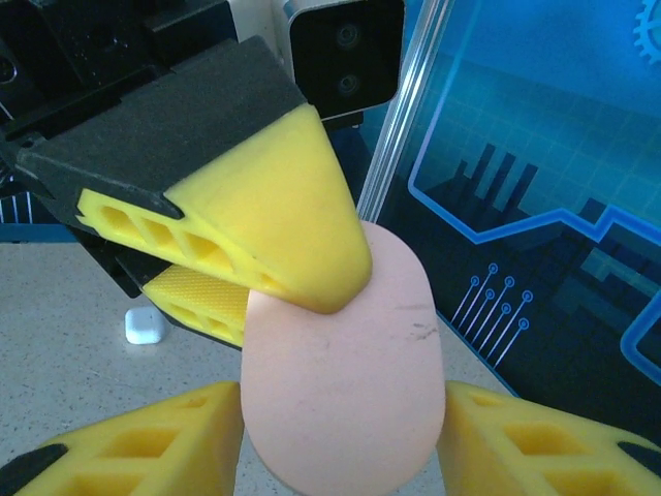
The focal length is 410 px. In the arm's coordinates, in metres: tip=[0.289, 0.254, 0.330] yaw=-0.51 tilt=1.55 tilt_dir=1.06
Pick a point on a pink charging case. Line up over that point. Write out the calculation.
Pink charging case: at (346, 340)
Spot straight below the gripper: (338, 402)
Offset right in the image ≈ -0.004 m
Offset up in the image ≈ -0.002 m
Image right, in the arm's axes = (cos(yaw), sin(yaw)) = (cos(-0.51), sin(-0.51)) = (0.873, -0.488)
Image up, in the arm's axes = (-sin(yaw), cos(yaw)) = (0.488, 0.873)
Move = offset right × image right + offset up × image up = -0.004 × (0.873, -0.488) + (-0.002) × (0.488, 0.873) = (-0.004, 0.000) m
Goal = tip + move = (0.289, 0.254) + (-0.004, 0.000) = (0.285, 0.254) m
Distance to move = √((-0.004)² + 0.000²) = 0.004 m
Lined up before the move (within 0.02 m)? 0.004 < 0.02, so yes
